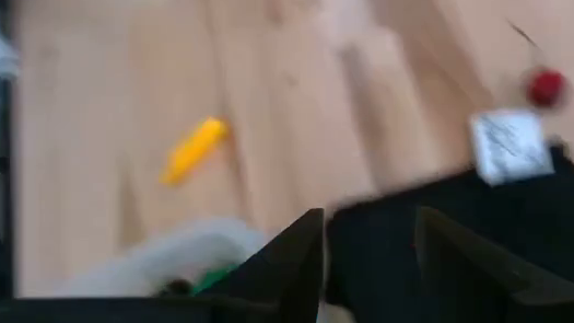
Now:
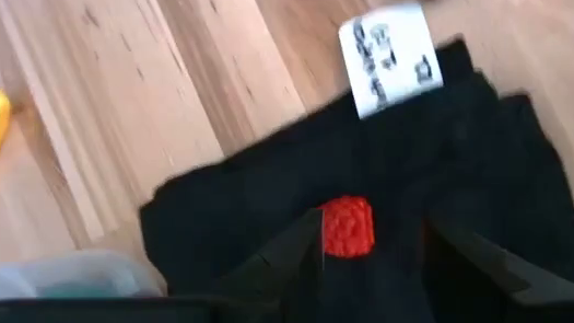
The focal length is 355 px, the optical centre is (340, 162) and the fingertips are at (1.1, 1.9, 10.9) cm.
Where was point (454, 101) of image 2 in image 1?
[557, 183]
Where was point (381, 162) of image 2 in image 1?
[500, 218]
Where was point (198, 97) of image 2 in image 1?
[362, 150]
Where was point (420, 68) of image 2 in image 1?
[534, 158]
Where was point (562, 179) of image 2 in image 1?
out of view
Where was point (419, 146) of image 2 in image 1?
[529, 211]
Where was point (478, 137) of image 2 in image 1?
[572, 211]
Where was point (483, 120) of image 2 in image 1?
out of view
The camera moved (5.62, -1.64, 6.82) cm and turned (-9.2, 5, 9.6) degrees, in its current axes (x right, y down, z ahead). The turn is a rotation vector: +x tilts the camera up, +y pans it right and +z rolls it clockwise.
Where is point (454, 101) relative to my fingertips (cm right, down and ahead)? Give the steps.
Same point in image 1: (557, 183)
Lens distortion: small
Without the rotation = (557, 183) rotated by (9.2, -5, -9.6) degrees = (514, 94)
Disparity in x = 514 - 454 = 60 px
Pixels from centre = 514 - 340 = 174 px
Depth = (focal length · move right - pixels from centre · move ahead) / disparity = (355 · 5.62 - 174 · 6.82) / 60 = (1995.1 - 1186.68) / 60 = 808.42 / 60 = 13.5 cm
Right of the camera = (x - centre x) · depth / focal length = (454 - 340) · 13.5 / 355 = 4.3 cm
Down from the camera = (y - centre y) · depth / focal length = (101 - 162) · 13.5 / 355 = -2.3 cm
Offset = (right, down, depth) - fingertips = (4.3, -2.3, 13.5) - (1.1, 1.9, 10.9) = (3.2, -4.2, 2.6) cm
Between the fingers? no
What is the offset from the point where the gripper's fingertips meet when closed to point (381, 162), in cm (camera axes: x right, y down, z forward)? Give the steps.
Same point in image 1: (500, 218)
Lens distortion: small
Without the rotation = (500, 218) rotated by (9.2, -5, -9.6) degrees = (465, 136)
Disparity in x = 465 - 381 = 84 px
Pixels from centre = 465 - 340 = 125 px
Depth = (focal length · move right - pixels from centre · move ahead) / disparity = (355 · 5.62 - 125 · 6.82) / 84 = (1995.1 - 852.5) / 84 = 1142.6 / 84 = 13.6 cm
Right of the camera = (x - centre x) · depth / focal length = (381 - 340) · 13.6 / 355 = 1.6 cm
Down from the camera = (y - centre y) · depth / focal length = (162 - 162) · 13.6 / 355 = 0.0 cm
Offset = (right, down, depth) - fingertips = (1.6, 0.0, 13.6) - (1.1, 1.9, 10.9) = (0.5, -1.9, 2.7) cm
Between the fingers? no
